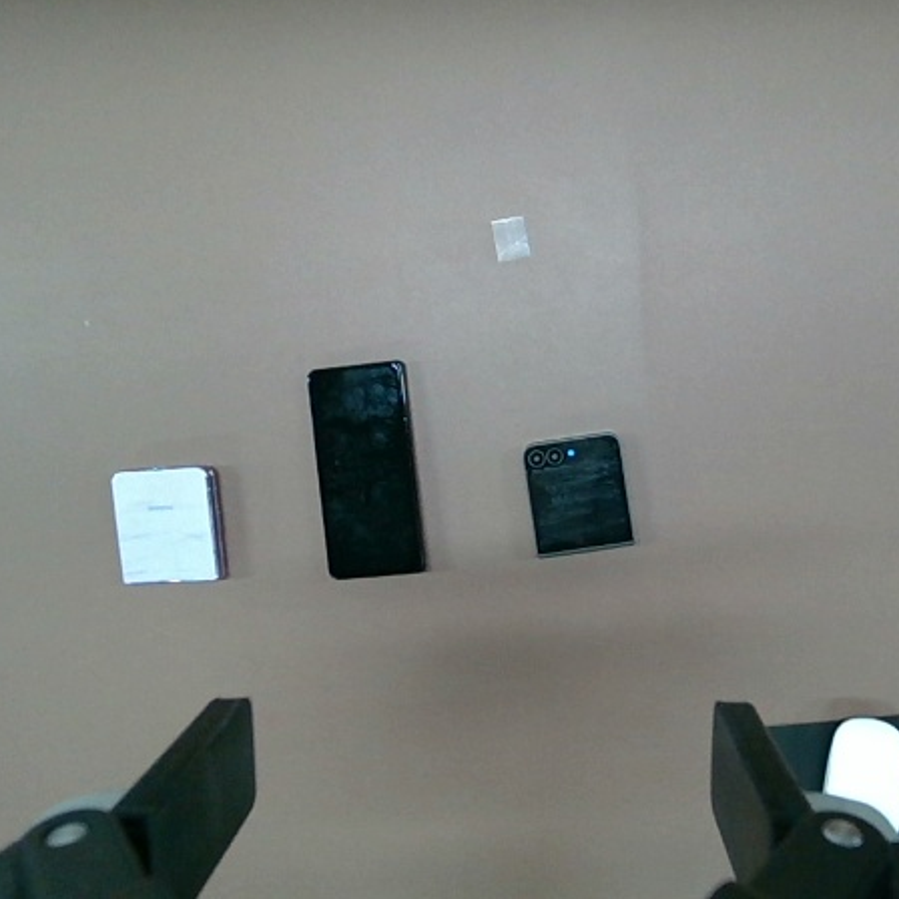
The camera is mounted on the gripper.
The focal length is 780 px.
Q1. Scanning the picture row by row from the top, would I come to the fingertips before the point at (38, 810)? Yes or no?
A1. Yes.

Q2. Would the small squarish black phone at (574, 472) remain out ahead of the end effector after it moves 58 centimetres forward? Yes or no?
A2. no

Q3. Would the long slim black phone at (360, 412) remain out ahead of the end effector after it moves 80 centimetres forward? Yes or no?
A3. no

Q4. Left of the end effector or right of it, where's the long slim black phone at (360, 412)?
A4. That's left.

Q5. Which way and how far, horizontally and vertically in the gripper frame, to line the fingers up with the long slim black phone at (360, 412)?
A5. Move the gripper 11.8 centimetres to the left and 3.6 centimetres up.

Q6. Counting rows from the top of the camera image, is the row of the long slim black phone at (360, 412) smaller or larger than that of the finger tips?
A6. The row number is smaller for the long slim black phone at (360, 412).

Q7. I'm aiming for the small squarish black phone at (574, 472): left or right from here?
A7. Looks like right.

